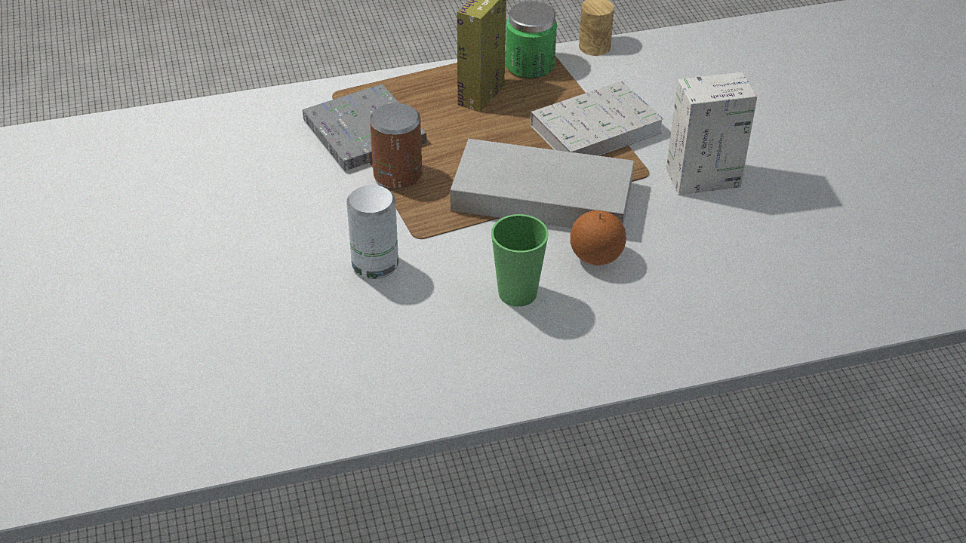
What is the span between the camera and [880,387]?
2.542 m

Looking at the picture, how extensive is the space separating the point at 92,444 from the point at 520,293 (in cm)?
58.4

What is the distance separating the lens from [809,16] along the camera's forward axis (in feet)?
7.715

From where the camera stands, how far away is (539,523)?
230.7 centimetres

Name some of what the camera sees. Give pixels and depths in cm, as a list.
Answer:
- can (396, 145): 193.3 cm
- cup (515, 264): 175.0 cm

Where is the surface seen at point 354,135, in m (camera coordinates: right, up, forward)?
(-0.199, 0.210, 2.054)

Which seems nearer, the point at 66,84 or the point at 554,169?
the point at 554,169

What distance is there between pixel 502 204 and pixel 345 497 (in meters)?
0.702

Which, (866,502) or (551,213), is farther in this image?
(866,502)

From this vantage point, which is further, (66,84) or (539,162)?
(66,84)

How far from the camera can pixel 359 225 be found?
1.785 metres

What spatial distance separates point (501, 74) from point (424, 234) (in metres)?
0.378

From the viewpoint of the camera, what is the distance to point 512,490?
7.734 ft

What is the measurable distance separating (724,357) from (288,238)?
640 millimetres

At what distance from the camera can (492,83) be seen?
2.138 meters

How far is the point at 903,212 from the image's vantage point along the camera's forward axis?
6.452 feet

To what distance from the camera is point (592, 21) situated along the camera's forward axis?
87.05 inches

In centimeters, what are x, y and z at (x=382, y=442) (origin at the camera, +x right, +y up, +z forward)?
(-12.4, -21.1, 164.2)
